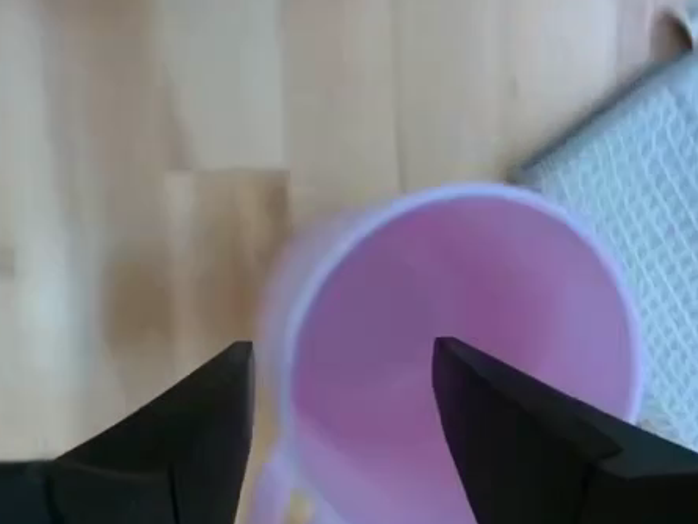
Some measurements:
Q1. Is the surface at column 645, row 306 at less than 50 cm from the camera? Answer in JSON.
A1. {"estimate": true}

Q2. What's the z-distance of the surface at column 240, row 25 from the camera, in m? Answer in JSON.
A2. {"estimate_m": 0.183}

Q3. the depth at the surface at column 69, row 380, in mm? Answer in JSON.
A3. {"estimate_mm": 175}

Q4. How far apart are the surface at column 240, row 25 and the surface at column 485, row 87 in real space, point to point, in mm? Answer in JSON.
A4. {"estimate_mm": 98}

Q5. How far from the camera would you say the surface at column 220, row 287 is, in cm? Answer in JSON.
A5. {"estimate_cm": 18.7}

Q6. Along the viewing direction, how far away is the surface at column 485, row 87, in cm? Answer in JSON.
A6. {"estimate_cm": 20.9}

